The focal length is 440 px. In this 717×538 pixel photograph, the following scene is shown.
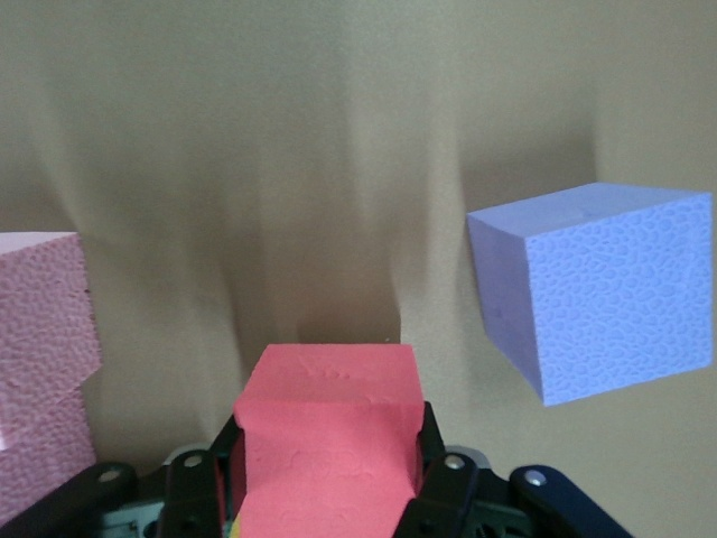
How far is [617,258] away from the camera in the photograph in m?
0.131

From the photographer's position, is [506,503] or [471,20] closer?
[506,503]

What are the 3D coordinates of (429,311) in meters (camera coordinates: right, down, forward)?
(0.030, 0.017, 0.196)

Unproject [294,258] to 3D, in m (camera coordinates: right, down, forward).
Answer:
(-0.029, -0.007, 0.186)

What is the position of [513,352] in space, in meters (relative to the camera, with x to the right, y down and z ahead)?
(0.057, 0.030, 0.164)

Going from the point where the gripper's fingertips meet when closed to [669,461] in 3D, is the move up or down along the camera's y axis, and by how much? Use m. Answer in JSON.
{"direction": "down", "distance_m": 0.037}

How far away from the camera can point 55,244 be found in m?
0.162

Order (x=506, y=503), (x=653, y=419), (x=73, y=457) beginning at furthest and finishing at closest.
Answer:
1. (x=653, y=419)
2. (x=73, y=457)
3. (x=506, y=503)

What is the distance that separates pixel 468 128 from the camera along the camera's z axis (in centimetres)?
17.8

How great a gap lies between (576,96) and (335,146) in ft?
0.333

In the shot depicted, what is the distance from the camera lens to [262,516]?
0.137 metres

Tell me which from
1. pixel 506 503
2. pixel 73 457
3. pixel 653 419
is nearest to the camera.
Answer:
pixel 506 503

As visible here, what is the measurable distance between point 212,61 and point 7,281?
0.105 meters

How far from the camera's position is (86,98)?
16.4cm

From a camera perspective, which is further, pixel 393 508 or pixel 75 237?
pixel 75 237

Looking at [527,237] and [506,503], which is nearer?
[506,503]

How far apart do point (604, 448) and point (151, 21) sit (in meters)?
0.281

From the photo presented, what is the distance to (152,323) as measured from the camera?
0.188 meters

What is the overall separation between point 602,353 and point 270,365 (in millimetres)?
112

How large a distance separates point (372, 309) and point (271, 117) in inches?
3.57

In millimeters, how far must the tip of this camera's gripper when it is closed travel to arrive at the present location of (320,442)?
33

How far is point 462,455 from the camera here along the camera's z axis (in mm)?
117

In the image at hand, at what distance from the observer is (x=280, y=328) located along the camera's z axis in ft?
0.633

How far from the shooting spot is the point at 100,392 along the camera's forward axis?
0.195 meters

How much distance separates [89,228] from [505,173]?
17.4 centimetres

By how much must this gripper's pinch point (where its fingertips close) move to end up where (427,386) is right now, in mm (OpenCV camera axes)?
(41, -9, 41)

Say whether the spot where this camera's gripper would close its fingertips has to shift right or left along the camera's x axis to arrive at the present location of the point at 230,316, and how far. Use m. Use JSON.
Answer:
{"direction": "left", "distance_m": 0.047}
